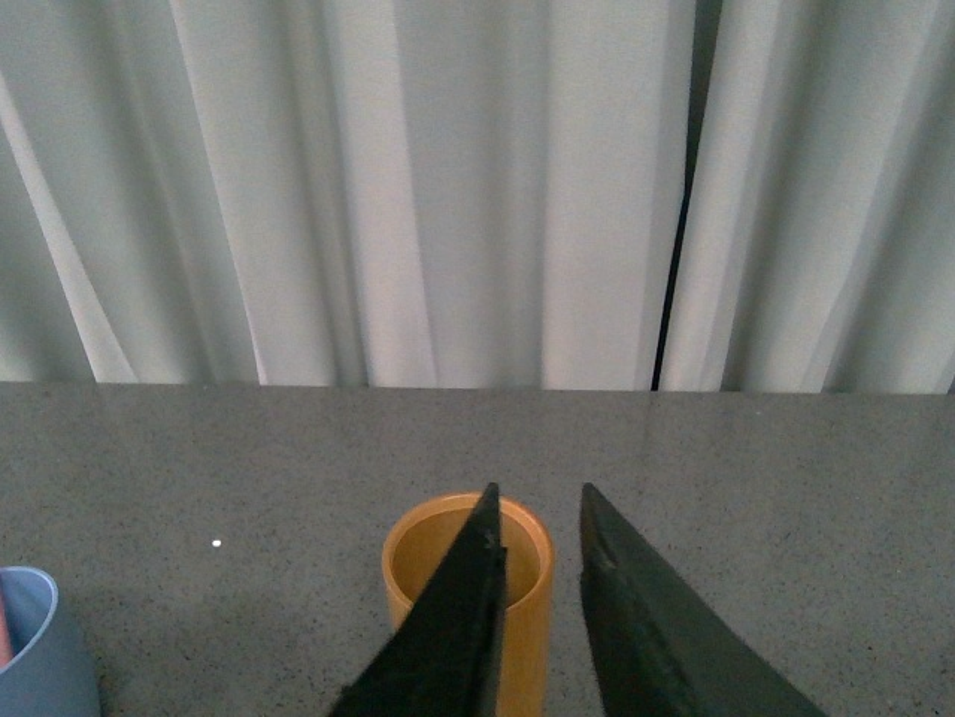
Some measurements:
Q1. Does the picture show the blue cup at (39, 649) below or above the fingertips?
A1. below

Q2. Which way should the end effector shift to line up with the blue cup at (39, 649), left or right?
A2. left

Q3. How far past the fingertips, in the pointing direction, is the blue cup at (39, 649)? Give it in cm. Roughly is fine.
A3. 10

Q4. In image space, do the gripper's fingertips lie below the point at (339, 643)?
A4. no

